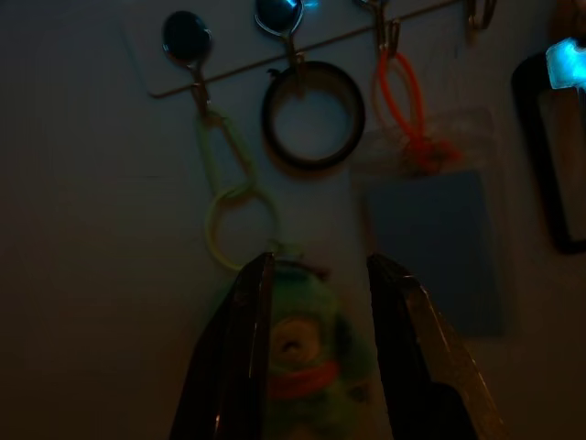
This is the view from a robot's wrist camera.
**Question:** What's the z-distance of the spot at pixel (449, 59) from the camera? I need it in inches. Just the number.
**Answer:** 6.3

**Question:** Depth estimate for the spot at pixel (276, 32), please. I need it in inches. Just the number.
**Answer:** 6.2

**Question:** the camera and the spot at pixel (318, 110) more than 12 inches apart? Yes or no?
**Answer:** no

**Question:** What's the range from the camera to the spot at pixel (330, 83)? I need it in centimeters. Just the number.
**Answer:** 16.2

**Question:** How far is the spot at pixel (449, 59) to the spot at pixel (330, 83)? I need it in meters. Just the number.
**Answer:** 0.052

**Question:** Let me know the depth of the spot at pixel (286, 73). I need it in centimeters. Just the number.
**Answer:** 16.0

